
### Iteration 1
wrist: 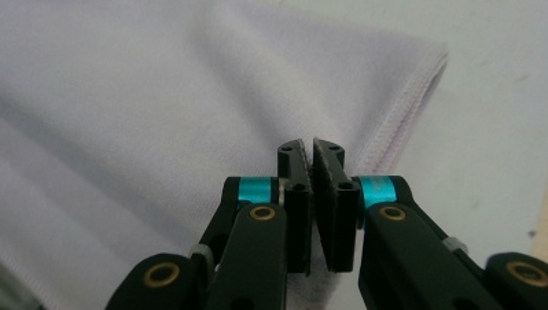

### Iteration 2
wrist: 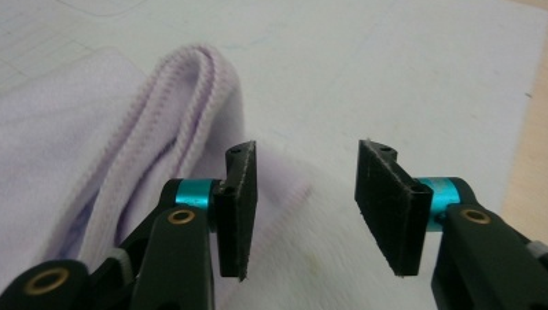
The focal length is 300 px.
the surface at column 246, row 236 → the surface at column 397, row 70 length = 195 mm.
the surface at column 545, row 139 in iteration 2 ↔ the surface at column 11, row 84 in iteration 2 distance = 394 mm.
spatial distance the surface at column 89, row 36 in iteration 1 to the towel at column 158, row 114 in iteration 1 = 96 mm.
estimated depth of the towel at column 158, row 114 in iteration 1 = 164 mm.
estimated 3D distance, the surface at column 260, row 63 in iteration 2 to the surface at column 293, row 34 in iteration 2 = 45 mm.
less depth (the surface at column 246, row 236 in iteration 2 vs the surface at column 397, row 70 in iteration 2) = The surface at column 246, row 236 in iteration 2.
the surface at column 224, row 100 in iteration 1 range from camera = 162 mm.
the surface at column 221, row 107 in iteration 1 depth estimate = 160 mm.
